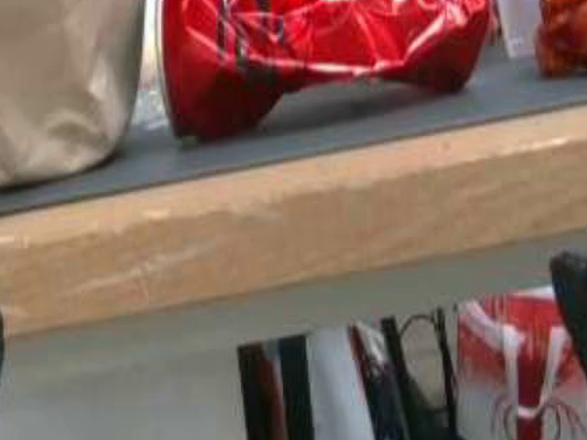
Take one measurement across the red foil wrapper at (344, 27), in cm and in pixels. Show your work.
Actual size: about 12.8 cm
Edge pixels: (161, 54), (490, 7)
Size in the image = sqrt((490 - 161)^2 + (54 - 7)^2) = 332 px
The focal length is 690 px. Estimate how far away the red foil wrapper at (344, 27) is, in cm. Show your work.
Distance from the camera = focal length * actual size / size in the image = 690 * 12.8 / 332 = 26.6 cm
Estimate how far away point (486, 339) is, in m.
1.401
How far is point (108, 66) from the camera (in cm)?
25.1
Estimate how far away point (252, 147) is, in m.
0.249
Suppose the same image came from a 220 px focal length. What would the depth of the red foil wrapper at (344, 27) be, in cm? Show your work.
Distance from the camera = focal length * actual size / size in the image = 220 * 12.8 / 332 = 8.5 cm
